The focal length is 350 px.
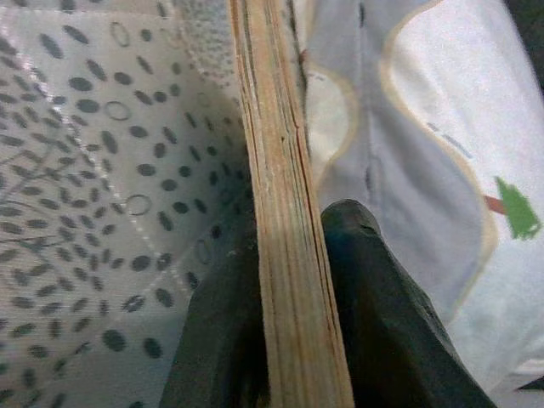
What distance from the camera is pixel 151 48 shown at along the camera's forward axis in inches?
5.56

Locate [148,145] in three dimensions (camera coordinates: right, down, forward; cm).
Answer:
(-4.5, -2.1, 12.4)

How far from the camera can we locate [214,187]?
5.82 inches

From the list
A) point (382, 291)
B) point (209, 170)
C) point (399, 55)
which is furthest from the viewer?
point (399, 55)

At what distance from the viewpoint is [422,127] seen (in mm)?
232

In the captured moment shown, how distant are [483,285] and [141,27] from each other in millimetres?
214

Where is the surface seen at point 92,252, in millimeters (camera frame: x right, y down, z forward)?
(-51, 14, 96)

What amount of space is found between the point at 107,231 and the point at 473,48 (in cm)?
25.9

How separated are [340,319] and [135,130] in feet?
0.314

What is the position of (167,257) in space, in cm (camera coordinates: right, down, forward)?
(-3.5, 1.8, 11.5)

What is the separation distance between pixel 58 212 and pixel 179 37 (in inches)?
4.15

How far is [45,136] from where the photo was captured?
9.7cm

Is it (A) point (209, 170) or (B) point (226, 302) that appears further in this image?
(A) point (209, 170)

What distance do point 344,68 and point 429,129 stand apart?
0.328ft

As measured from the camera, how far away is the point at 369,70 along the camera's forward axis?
27.1cm

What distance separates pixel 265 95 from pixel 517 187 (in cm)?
19.3

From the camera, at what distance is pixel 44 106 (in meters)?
0.099

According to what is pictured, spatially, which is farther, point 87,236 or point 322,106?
point 322,106

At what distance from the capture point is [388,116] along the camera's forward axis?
25.2 cm

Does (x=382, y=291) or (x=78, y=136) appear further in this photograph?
(x=78, y=136)

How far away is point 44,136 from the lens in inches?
3.79

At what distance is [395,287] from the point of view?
62mm

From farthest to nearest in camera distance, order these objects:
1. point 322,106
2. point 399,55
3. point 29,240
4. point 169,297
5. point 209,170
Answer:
point 322,106 → point 399,55 → point 209,170 → point 169,297 → point 29,240
